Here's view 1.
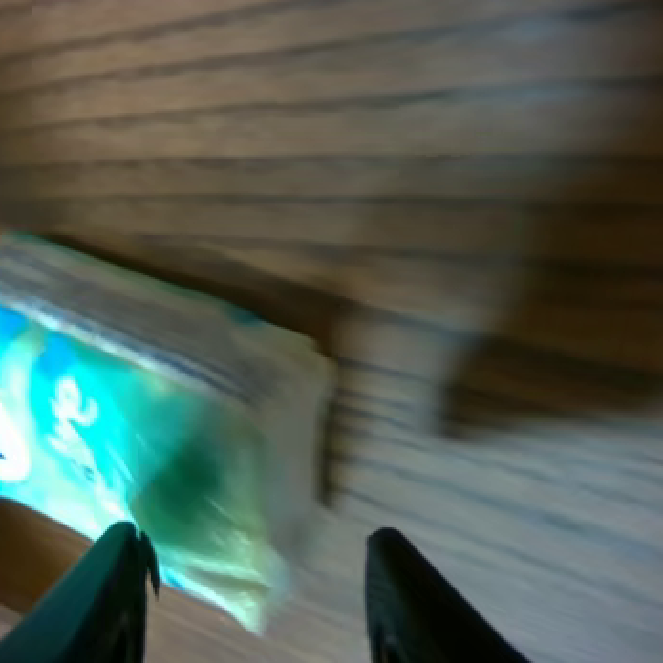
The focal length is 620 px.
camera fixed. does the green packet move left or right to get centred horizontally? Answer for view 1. Right
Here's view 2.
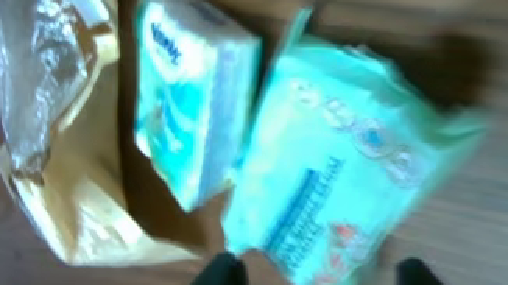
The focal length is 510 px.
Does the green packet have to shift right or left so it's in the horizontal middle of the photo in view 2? Left
